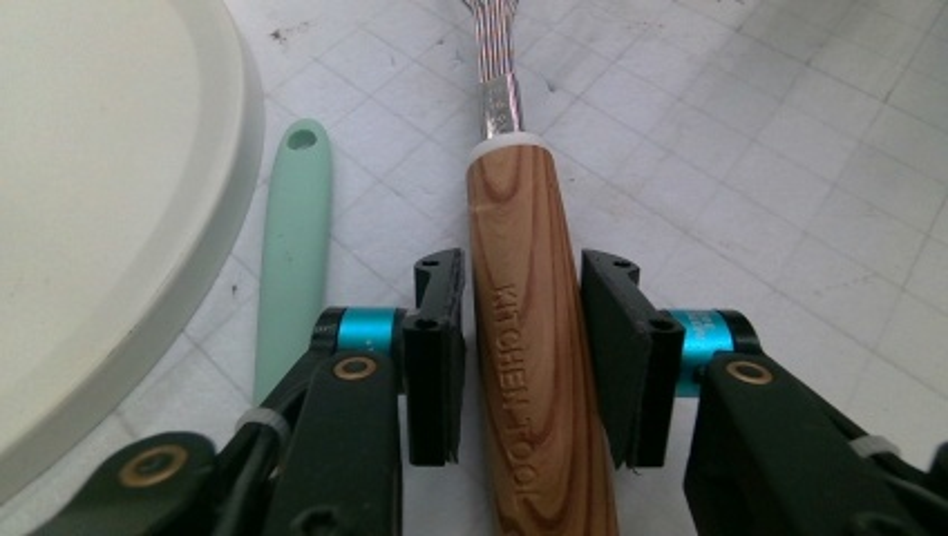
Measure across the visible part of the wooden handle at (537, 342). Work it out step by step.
Physical span ≈ 1.8 cm
Endpoints: (478, 351), (584, 336)
Span in pixels = sqrt((584 - 478)^2 + (351 - 336)^2) = 107 px
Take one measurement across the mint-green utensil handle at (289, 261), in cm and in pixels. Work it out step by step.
Physical span ≈ 1.4 cm
Endpoints: (262, 259), (324, 264)
Span in pixels = sqrt((324 - 262)^2 + (264 - 259)^2) = 62 px
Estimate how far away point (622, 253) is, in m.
0.121
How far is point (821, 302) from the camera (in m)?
0.115
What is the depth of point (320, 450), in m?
0.051
